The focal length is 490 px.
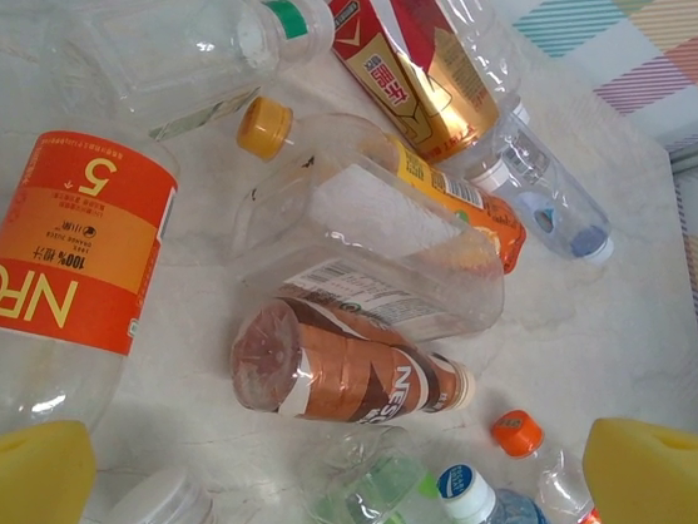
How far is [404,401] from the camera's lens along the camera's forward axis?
260 millimetres

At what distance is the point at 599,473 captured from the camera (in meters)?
0.091

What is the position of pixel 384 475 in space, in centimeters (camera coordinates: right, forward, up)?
(1.7, 24.1, -10.5)

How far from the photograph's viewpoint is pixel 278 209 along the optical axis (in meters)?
0.229

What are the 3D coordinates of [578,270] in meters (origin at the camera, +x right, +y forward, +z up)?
(0.233, 0.506, -0.008)

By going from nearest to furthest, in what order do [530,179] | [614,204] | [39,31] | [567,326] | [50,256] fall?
[50,256] → [39,31] → [530,179] → [567,326] → [614,204]

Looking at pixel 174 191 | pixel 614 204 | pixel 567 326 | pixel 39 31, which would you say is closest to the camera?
pixel 174 191

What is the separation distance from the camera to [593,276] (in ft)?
1.717

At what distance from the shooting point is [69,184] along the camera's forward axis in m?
0.175

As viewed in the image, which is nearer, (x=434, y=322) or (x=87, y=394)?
(x=87, y=394)

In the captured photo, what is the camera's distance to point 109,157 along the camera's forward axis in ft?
0.597

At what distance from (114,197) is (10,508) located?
0.434 ft

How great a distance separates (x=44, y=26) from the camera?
0.238 m

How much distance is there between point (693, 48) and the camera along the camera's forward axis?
0.579m

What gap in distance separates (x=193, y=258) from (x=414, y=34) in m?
0.203

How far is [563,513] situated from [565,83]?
47.1 cm

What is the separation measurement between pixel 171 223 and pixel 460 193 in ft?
0.579

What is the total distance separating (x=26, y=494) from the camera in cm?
7.3

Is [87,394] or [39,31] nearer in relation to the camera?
[87,394]

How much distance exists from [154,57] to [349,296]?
147mm

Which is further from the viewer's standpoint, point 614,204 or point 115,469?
point 614,204

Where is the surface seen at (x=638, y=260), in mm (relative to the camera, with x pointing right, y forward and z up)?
(350, 601, 2)

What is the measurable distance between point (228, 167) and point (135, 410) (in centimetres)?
14.1
